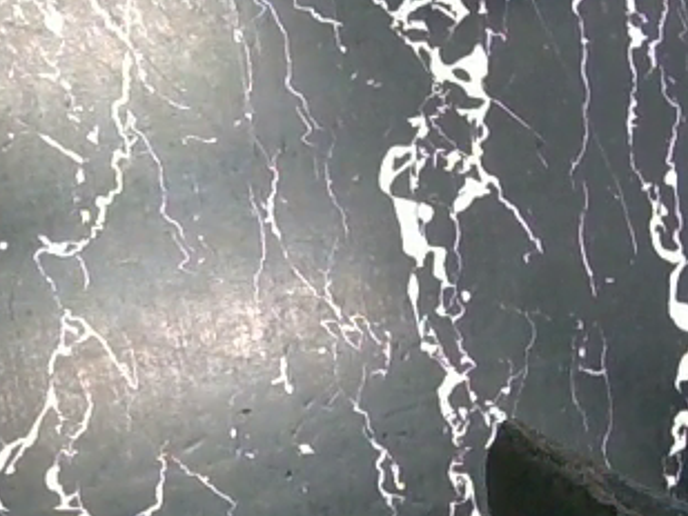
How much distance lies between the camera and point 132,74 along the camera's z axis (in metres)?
0.32

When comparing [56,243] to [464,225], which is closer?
[56,243]

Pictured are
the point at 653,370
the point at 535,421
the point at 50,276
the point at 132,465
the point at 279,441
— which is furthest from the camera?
the point at 653,370

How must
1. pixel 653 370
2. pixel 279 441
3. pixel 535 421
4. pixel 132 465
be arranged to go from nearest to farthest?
pixel 132 465
pixel 279 441
pixel 535 421
pixel 653 370

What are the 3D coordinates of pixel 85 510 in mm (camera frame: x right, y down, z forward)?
(-101, 99, 328)

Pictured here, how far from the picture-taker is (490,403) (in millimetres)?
408

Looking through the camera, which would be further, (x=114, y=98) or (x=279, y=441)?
(x=279, y=441)

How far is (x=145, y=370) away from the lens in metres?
0.33

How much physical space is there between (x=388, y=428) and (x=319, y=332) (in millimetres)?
57

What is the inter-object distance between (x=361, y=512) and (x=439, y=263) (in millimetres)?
115

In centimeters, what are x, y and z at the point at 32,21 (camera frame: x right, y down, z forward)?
(-11.0, -8.3, 30.3)

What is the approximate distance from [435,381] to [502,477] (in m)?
0.25

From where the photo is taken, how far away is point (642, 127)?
1.406ft

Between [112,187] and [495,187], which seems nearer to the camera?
[112,187]

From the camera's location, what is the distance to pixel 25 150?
0.31 meters

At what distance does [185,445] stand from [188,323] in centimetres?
5.0

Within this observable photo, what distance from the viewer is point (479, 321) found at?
40.0 centimetres

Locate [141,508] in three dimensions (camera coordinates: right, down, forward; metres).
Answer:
(-0.081, 0.101, 0.339)

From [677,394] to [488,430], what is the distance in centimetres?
11.3

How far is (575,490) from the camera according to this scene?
114 millimetres

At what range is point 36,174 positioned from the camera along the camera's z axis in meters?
0.31

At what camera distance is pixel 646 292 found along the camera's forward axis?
1.448 feet

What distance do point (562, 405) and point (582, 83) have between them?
14.9cm
